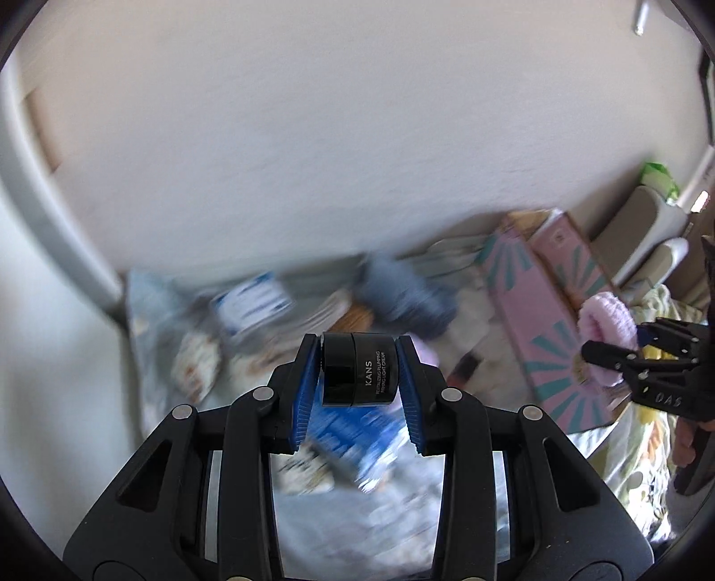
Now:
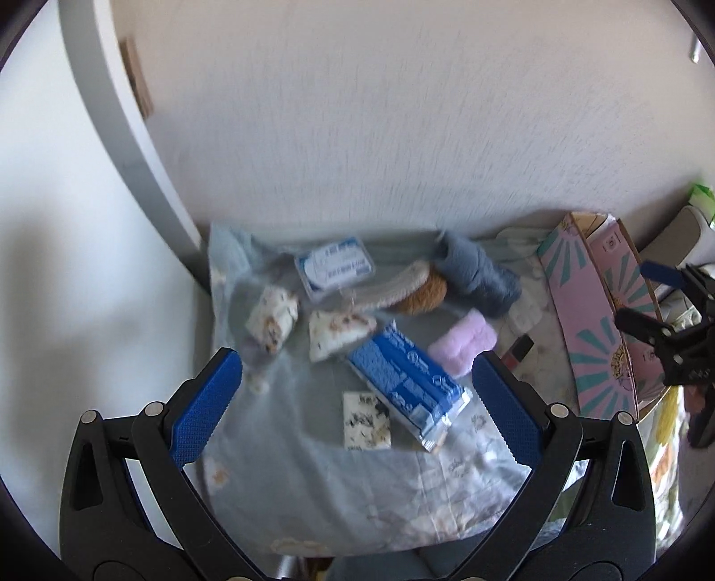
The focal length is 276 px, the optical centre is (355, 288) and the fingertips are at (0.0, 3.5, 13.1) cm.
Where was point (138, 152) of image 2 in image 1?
[49, 206]
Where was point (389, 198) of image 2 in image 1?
[299, 226]
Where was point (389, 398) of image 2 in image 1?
[320, 440]
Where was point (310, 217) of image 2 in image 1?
[225, 255]
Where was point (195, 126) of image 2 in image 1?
[105, 173]
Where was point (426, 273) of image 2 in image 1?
[346, 304]
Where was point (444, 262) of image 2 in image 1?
[363, 288]
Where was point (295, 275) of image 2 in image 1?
[212, 318]
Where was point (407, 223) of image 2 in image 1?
[325, 250]
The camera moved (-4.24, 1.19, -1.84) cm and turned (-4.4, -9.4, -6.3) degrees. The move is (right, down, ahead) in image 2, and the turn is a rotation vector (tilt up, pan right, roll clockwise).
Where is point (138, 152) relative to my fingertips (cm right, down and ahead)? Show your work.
In image 1: (49, 206)
Lens distortion: too large to triangulate
Estimated depth ≈ 16.4 cm
Right of the camera ≈ -19.2 cm
Down from the camera ≈ -12.0 cm
From the fingertips = (right, down, depth) - fingertips = (-19.2, -12.0, 16.4) - (0.0, 3.5, 13.1) = (-19.2, -15.5, 3.3) cm
Between the fingers? no
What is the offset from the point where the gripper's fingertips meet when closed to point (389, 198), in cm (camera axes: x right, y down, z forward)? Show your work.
In image 1: (299, 226)
Lens distortion: too large to triangulate
Estimated depth ≈ 30.1 cm
Right of the camera ≈ 3.9 cm
Down from the camera ≈ -10.2 cm
From the fingertips = (right, down, depth) - fingertips = (3.9, -10.2, 30.1) - (0.0, 3.5, 13.1) = (3.9, -13.7, 17.0) cm
Between the fingers? no
